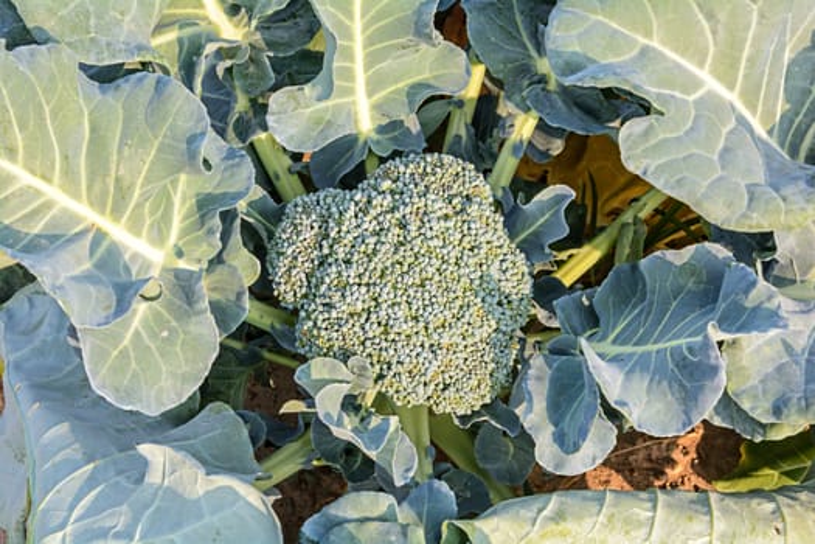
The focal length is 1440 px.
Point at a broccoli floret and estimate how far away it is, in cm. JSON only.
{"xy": [409, 282], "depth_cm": 78.8}
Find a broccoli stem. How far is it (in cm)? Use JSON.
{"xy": [607, 238], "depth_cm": 88.5}
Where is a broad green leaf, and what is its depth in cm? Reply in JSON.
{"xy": [672, 333], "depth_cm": 74.5}
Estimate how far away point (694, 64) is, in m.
0.740
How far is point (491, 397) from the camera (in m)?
0.819
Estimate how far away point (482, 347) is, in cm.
80.5
